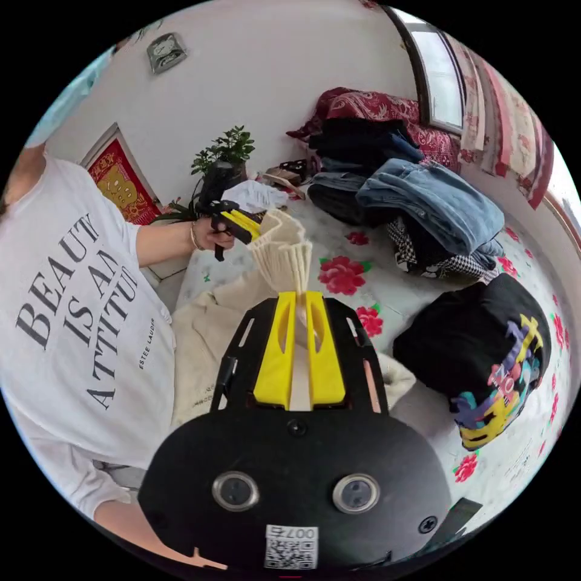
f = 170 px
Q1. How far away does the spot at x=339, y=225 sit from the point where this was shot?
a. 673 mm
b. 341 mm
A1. a.

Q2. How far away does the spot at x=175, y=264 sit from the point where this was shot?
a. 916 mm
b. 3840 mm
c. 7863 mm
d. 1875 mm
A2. d.

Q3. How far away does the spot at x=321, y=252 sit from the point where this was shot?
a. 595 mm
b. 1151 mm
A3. a.

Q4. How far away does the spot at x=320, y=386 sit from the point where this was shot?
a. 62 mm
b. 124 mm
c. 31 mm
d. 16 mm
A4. a.

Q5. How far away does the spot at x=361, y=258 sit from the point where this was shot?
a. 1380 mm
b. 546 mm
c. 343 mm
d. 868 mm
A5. b.

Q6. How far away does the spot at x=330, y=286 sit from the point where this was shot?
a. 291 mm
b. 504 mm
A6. b.

